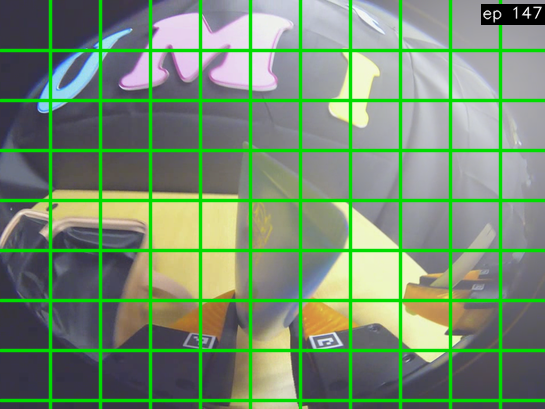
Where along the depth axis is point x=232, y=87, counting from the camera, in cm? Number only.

31.3

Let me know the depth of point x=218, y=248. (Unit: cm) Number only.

32.3

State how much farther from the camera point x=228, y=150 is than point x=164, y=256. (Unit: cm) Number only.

15.1

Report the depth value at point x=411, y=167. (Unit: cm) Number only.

55.6

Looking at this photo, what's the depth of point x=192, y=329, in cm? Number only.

6.7

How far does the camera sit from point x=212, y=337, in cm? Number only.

6.0

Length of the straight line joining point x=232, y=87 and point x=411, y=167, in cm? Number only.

69.5

